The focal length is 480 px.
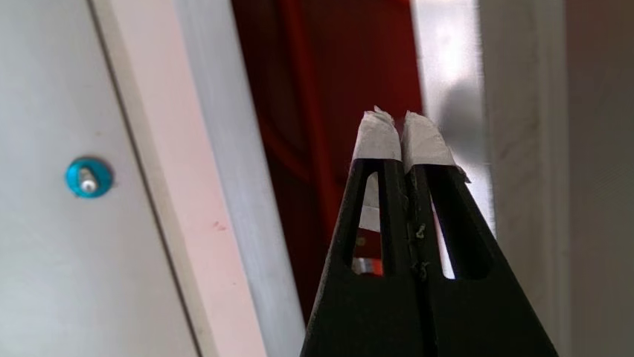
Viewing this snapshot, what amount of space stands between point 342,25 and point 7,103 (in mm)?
370

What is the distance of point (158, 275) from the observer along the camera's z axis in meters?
0.62

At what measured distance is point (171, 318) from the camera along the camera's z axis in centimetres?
64.2

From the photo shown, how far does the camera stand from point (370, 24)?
0.49m

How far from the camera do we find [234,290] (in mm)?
605

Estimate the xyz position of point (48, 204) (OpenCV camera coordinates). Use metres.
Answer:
(-0.305, 0.028, 0.581)

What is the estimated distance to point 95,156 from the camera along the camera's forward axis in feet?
1.87

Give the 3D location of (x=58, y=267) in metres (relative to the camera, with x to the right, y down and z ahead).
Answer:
(-0.304, 0.104, 0.604)

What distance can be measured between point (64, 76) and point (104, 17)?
7.8 centimetres

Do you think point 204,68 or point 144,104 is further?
point 144,104

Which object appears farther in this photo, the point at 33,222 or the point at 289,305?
the point at 33,222

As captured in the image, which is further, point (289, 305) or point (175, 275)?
point (175, 275)

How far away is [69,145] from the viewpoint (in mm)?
563

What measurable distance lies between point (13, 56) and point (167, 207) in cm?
22.6

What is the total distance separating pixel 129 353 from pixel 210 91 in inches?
17.63

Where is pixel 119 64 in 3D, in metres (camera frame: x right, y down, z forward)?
(-0.215, -0.126, 0.542)

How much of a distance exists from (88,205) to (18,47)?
186 millimetres

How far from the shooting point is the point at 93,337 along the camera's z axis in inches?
25.02

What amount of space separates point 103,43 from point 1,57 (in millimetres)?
103

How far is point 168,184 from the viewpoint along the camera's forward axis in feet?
1.84

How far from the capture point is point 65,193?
579 mm
